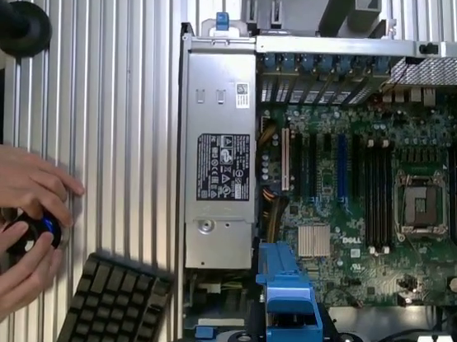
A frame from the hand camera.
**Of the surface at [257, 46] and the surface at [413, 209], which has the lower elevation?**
surface at [413, 209]

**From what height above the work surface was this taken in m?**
0.473

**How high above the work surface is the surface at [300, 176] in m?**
0.018

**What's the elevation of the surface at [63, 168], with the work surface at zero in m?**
0.000

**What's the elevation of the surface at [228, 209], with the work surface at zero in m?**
0.162

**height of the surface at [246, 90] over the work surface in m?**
0.163

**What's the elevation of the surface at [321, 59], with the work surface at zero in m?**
0.150

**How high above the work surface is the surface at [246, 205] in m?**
0.162

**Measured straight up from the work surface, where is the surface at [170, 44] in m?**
0.000

